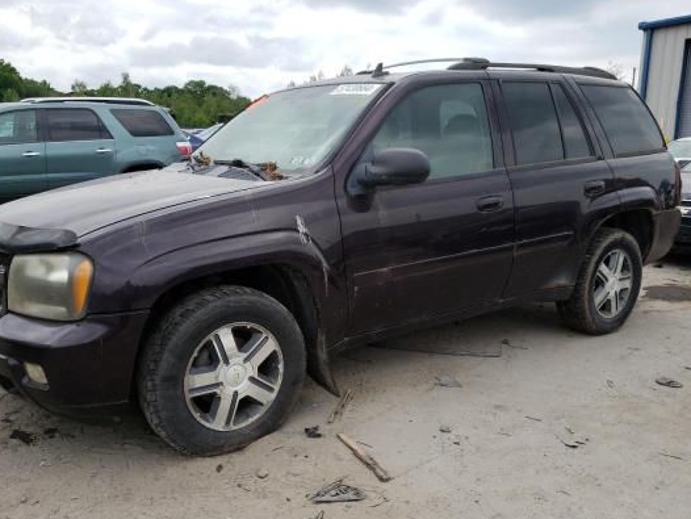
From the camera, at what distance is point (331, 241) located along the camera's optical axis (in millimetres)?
3307

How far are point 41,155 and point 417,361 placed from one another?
690 centimetres

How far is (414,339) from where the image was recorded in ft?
15.6

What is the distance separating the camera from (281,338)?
3187mm

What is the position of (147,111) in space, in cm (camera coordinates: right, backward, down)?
(-293, -1010, -220)

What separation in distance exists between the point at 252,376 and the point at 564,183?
2.39 meters

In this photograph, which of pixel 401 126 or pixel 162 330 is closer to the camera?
pixel 162 330

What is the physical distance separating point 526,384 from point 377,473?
1.42 m

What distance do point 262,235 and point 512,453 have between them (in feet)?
5.09

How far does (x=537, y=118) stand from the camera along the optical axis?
4.36 meters

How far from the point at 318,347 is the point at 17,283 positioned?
1.42 meters

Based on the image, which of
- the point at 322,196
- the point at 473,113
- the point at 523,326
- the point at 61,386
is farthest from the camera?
the point at 523,326

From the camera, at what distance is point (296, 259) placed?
10.4ft

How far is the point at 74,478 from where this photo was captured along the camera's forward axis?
293 centimetres

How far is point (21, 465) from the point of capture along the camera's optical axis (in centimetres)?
302

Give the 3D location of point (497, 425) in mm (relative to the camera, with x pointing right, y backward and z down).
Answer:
(777, -3516, 849)

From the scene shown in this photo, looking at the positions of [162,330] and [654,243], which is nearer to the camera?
[162,330]

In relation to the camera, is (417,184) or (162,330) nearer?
(162,330)

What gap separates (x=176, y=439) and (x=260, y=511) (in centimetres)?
52

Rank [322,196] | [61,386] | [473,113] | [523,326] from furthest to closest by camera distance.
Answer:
[523,326] > [473,113] > [322,196] > [61,386]

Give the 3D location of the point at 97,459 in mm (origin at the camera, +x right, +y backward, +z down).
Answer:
(-1139, -3092, 918)

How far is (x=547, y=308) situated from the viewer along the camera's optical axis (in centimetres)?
563

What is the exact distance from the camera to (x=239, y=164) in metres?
3.74
